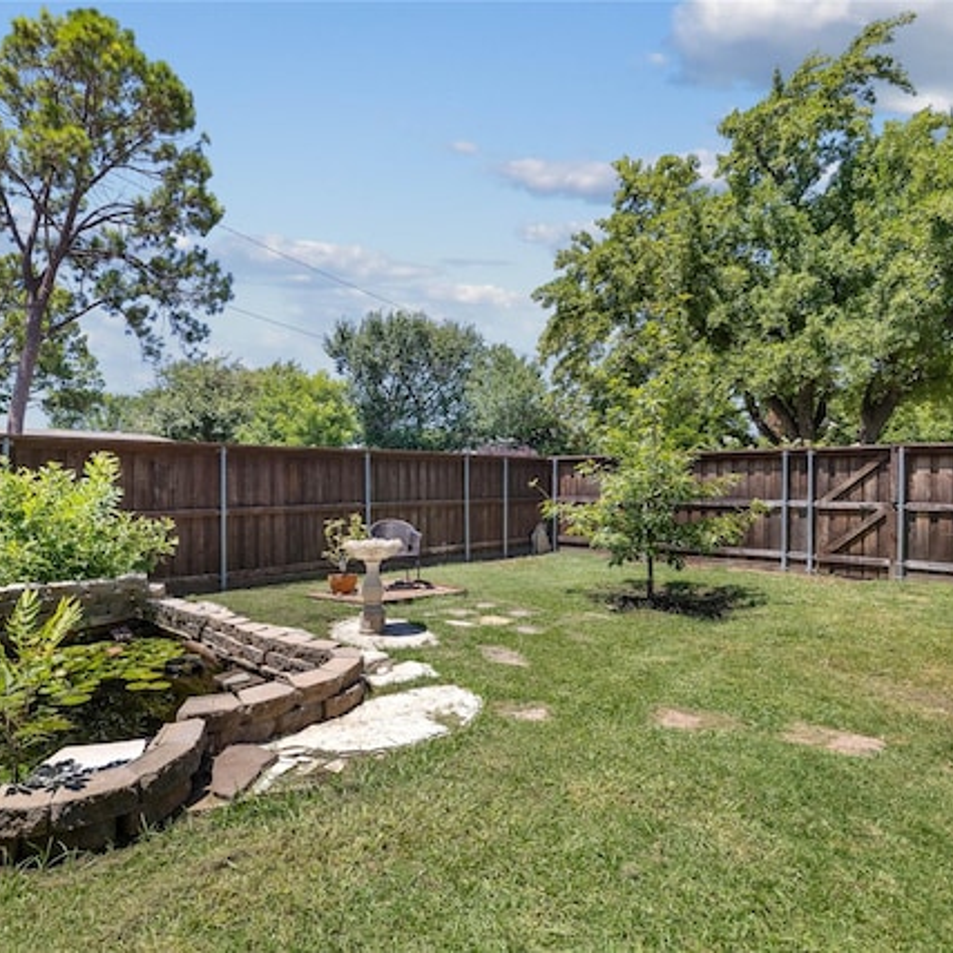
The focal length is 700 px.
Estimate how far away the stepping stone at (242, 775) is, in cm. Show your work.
Endpoints: (211, 795), (262, 745)
True span ~ 30.0 cm
Span in the image = sqrt((262 - 211)**2 + (795 - 745)**2) = 71 px
Distance from the camera = focal length * true span / span in the image = 700 * 30.0 / 71 = 295.8 cm
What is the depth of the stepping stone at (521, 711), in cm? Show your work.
Endpoints: (499, 712), (549, 712)
True span ~ 27.0 cm
Span in the image = 549 - 499 = 50 px
Distance from the camera = focal length * true span / span in the image = 700 * 27.0 / 50 = 378.0 cm
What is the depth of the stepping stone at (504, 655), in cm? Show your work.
Endpoints: (480, 652), (526, 659)
True span ~ 33.0 cm
Span in the image = sqrt((526 - 480)**2 + (659 - 652)**2) = 47 px
Distance from the camera = focal length * true span / span in the image = 700 * 33.0 / 47 = 491.5 cm
